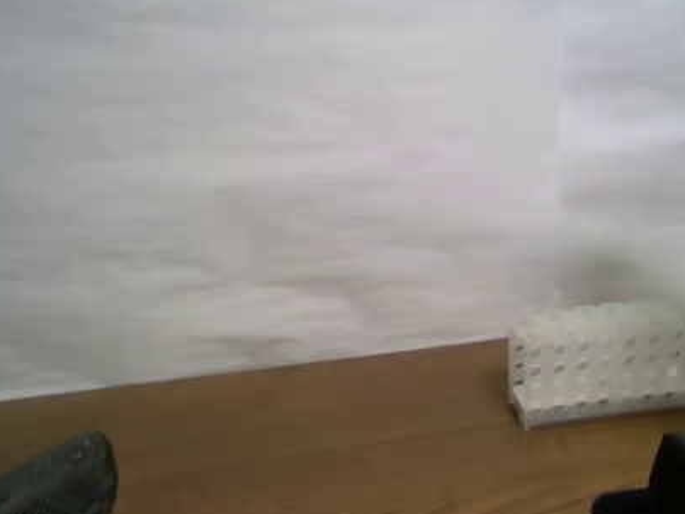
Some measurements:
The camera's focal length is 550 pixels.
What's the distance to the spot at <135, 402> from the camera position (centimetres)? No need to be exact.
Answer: Estimated at 63cm.
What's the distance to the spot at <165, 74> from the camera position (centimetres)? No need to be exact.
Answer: Estimated at 56cm.
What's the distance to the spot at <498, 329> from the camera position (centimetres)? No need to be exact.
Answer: Estimated at 67cm.
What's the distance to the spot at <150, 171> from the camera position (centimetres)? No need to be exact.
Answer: Estimated at 59cm.
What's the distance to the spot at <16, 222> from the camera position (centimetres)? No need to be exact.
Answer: Estimated at 60cm.
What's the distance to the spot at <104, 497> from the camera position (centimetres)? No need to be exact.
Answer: Estimated at 10cm.
